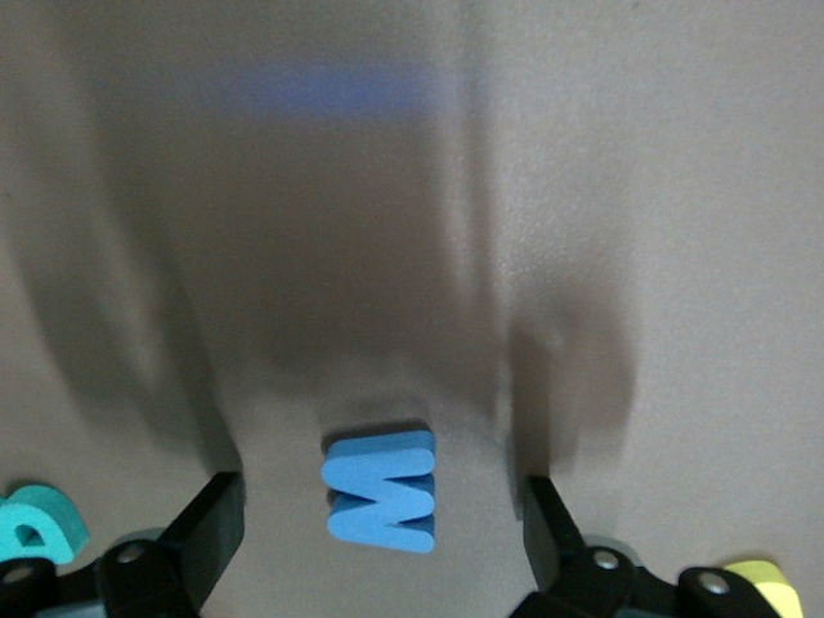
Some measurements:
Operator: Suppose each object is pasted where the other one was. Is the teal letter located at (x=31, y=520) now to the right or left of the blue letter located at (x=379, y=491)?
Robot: right
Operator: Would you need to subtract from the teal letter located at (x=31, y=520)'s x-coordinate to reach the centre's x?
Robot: no
